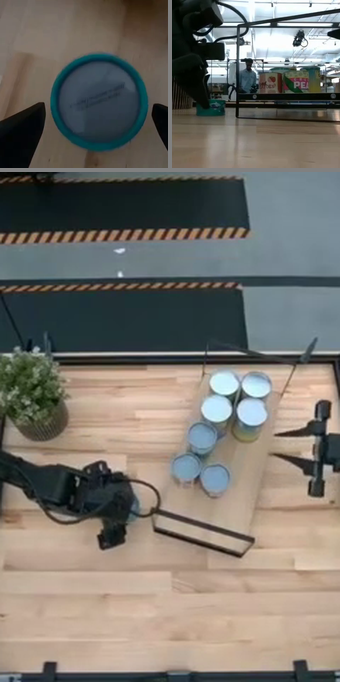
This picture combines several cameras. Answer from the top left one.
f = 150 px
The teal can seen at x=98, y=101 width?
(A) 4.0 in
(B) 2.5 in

B

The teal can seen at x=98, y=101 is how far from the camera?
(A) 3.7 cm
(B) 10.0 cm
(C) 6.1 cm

B

